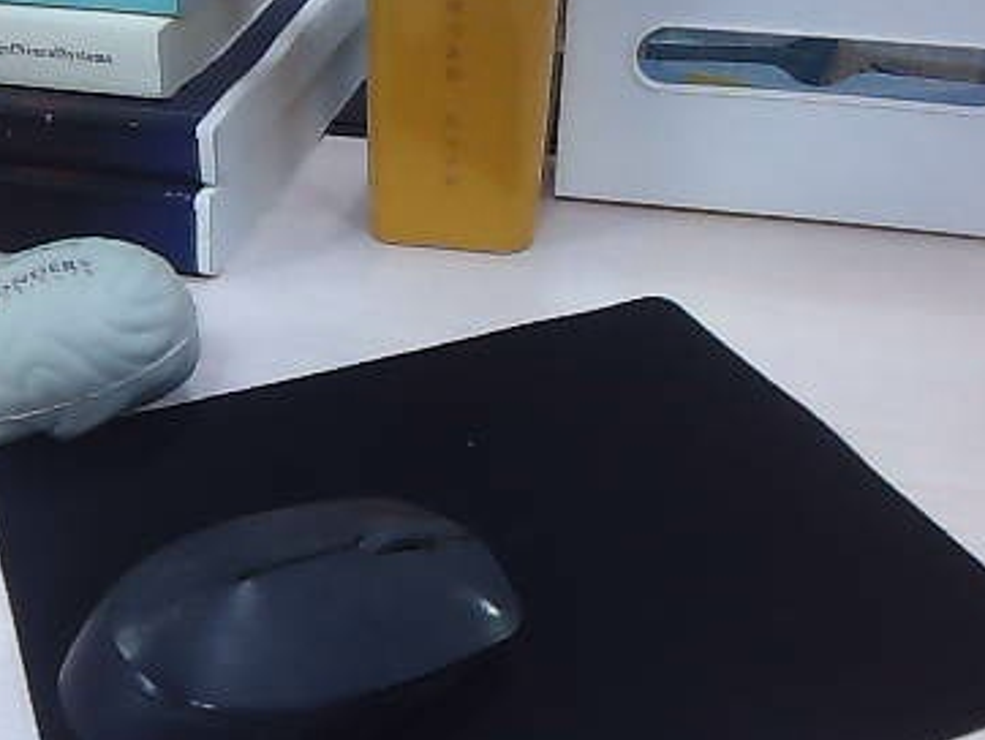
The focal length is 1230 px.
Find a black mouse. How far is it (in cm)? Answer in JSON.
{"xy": [265, 643], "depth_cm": 24.3}
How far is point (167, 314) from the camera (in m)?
0.330
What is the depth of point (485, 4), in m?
0.387
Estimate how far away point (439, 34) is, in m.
0.396
